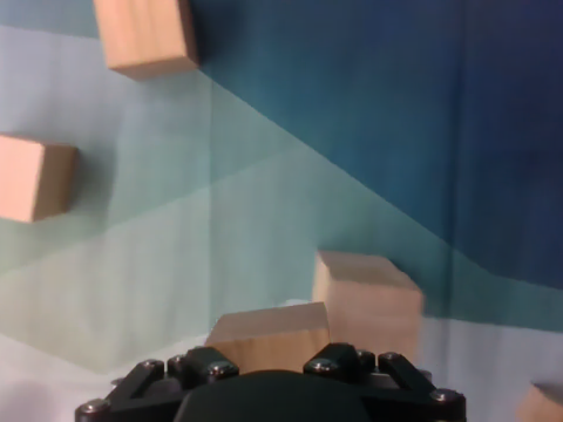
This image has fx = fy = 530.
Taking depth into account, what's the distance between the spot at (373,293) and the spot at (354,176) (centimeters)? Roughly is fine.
14 centimetres

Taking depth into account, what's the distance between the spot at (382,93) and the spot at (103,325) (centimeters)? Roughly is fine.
31 centimetres

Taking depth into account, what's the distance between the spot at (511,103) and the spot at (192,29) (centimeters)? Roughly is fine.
27 centimetres

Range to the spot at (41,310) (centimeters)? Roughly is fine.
46 centimetres

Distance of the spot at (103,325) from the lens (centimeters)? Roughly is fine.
47 centimetres

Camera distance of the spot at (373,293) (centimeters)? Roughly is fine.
34 centimetres

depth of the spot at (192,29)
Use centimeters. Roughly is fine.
43 centimetres

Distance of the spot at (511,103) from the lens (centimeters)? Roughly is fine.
44 centimetres

